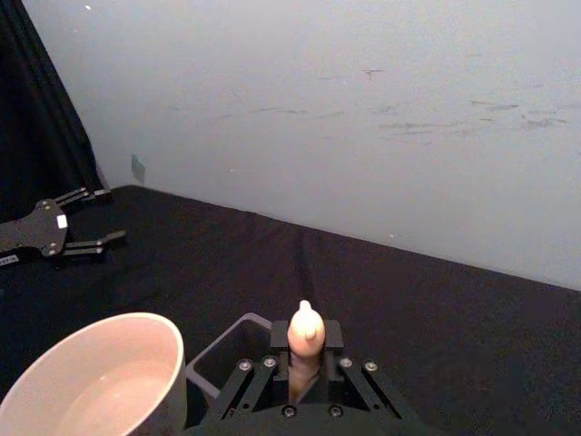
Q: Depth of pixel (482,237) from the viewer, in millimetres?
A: 391 millimetres
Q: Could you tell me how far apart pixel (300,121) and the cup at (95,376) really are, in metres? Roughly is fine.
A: 0.36 metres
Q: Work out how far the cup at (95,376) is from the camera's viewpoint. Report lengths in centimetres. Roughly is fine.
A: 32 centimetres
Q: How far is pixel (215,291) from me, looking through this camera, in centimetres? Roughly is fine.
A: 45 centimetres
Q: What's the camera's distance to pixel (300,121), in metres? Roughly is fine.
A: 0.47 metres
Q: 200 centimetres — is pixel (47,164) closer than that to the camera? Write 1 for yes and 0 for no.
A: 1
